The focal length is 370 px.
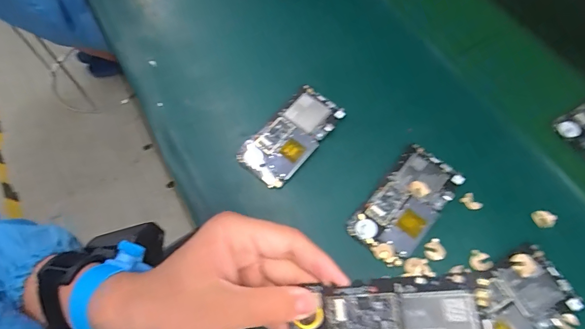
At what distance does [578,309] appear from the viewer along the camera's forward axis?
1.081ft

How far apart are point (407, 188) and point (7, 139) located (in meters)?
1.454

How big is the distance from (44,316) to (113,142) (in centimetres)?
112.5

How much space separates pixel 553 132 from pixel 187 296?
42.4 centimetres

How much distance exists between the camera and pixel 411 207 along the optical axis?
0.379 meters

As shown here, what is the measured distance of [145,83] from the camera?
470mm

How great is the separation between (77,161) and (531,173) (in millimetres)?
1339

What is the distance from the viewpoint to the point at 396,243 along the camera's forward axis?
0.363 metres

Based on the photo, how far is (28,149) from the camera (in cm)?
129.8

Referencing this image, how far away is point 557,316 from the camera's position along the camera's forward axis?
32.9cm

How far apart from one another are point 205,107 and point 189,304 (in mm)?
281

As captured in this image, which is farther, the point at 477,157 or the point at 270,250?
the point at 477,157

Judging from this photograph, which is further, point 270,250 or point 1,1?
point 1,1

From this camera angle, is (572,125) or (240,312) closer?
(240,312)

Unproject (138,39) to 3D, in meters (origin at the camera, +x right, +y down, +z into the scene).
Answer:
(-0.212, -0.172, 0.510)

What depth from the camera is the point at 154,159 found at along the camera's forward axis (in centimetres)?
127.2

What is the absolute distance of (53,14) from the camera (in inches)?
33.67

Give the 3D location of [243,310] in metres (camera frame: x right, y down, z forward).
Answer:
(-0.029, 0.088, 0.222)

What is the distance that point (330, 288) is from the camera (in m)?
0.246

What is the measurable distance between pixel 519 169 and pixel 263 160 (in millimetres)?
275

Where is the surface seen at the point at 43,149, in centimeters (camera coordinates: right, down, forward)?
(-87.2, -5.3, 129.5)

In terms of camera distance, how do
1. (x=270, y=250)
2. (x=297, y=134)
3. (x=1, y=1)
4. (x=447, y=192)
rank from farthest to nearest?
1. (x=1, y=1)
2. (x=297, y=134)
3. (x=447, y=192)
4. (x=270, y=250)

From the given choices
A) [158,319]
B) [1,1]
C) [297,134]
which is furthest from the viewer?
[1,1]
